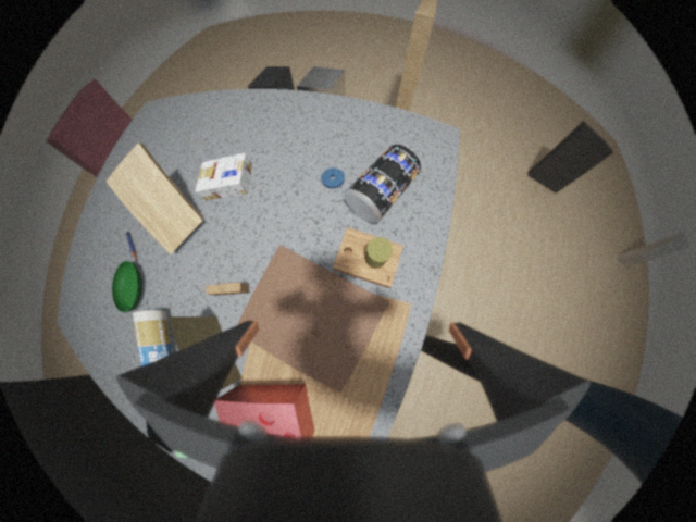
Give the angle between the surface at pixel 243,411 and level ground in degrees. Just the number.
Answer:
0
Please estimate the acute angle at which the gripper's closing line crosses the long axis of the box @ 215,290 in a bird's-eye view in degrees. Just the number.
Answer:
7
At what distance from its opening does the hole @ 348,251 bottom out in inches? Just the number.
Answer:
0.8
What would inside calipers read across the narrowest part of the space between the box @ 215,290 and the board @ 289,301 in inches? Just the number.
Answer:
0.3
